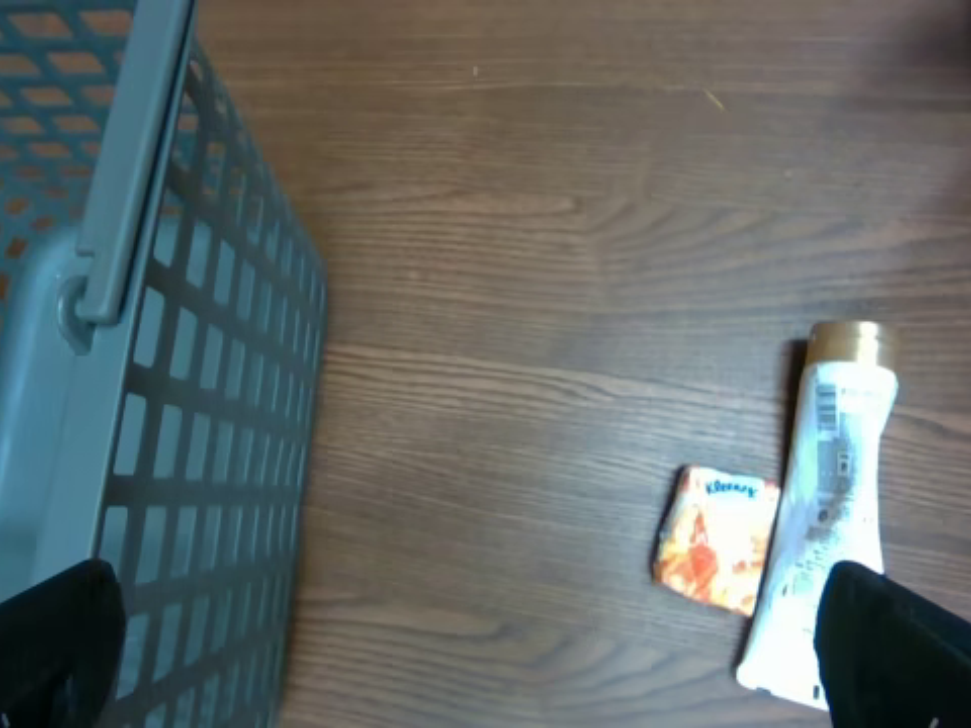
### Compute the lateral displacement of the gold cap from the center of the fingertips. Report lengths in inches. Reply in plain English.
The side-to-side move that centers the gripper on the gold cap is 8.6 inches right.

### Sideways adjustment for the tube in inches? Reply in plain English.
The left/right gap between the gripper fingers and the tube measures 7.9 inches right.

### Forward distance along the approach axis, fingertips to the gold cap in inches? Reply in plain English.
The along-axis distance from the fingertips to the gold cap works out to 10.1 inches.

